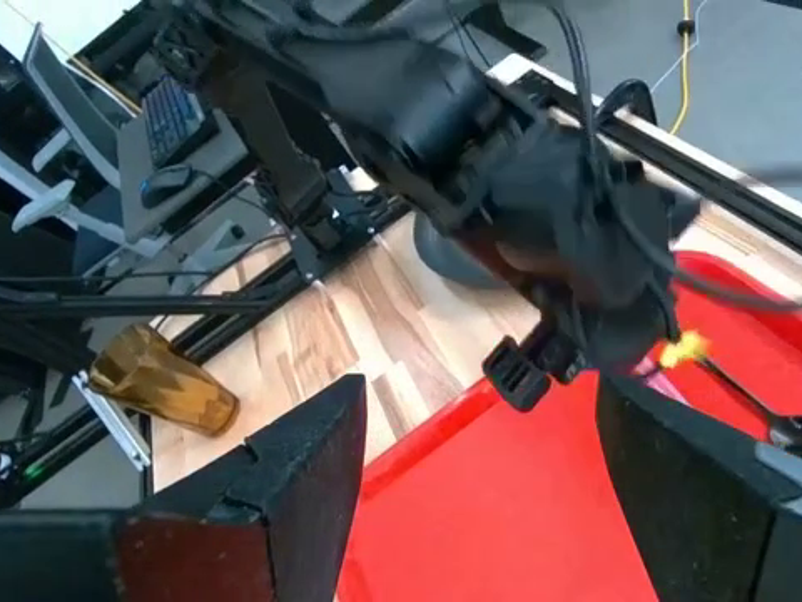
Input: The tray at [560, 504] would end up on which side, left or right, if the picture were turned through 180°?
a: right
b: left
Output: b
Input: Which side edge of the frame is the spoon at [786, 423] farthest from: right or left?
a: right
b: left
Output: b
